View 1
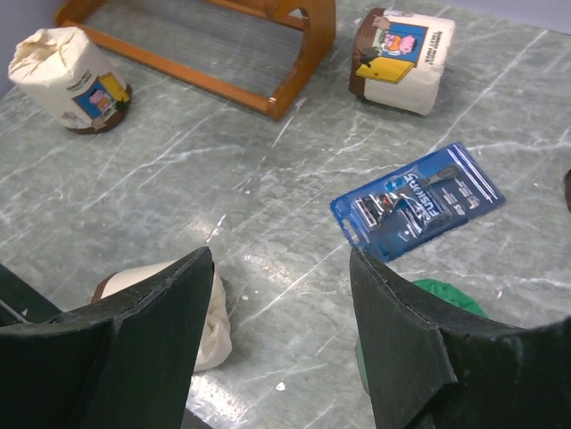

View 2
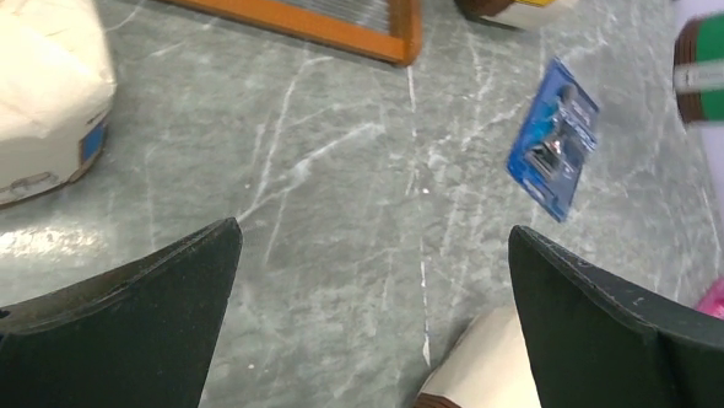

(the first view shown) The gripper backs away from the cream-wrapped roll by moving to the left.
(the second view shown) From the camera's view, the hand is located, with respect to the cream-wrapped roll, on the right.
